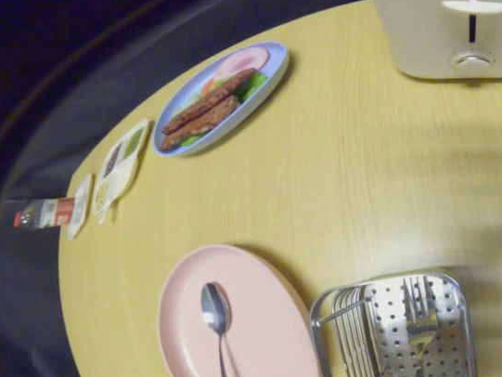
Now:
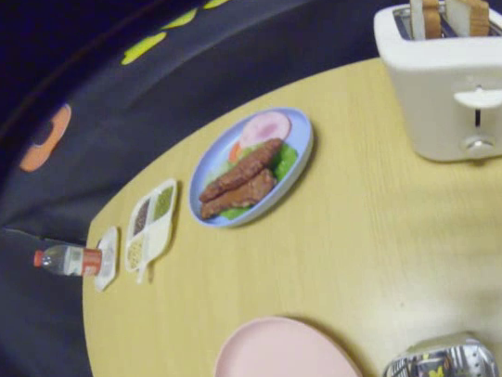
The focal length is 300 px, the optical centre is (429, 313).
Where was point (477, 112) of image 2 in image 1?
[471, 21]
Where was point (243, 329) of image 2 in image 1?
[187, 265]
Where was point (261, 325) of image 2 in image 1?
[205, 253]
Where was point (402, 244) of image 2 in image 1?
[370, 165]
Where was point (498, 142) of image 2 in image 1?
[497, 62]
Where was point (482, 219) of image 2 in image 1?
[470, 142]
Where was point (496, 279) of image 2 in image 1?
[482, 211]
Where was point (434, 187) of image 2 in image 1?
[417, 105]
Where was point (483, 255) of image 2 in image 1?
[468, 182]
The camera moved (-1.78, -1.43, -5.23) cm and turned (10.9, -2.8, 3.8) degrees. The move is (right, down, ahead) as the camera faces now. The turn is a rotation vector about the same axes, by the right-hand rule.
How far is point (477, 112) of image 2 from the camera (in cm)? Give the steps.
Same point in image 1: (471, 21)
Lens distortion: too large to triangulate
Depth by eye ~ 17.8 cm
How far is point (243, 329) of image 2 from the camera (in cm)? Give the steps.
Same point in image 1: (187, 265)
Lens distortion: too large to triangulate
Depth by eye ~ 26.8 cm
